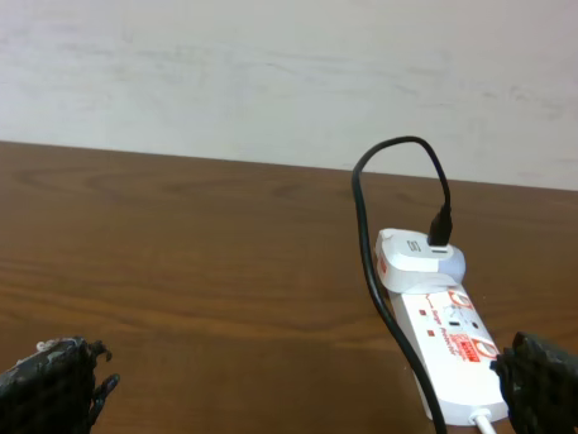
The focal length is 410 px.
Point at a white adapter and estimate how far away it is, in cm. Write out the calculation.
Location: (419, 270)
Edge pixels: (408, 230), (481, 428)
Apparent size = √((481 - 408)² + (428 - 230)²) = 211 px
True size ≈ 16.2 cm
Depth = focal length × true size / apparent size = 410 × 16.2 / 211 = 31.5 cm
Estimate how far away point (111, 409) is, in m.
0.262
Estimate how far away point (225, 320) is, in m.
0.336
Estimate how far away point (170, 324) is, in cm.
32.7
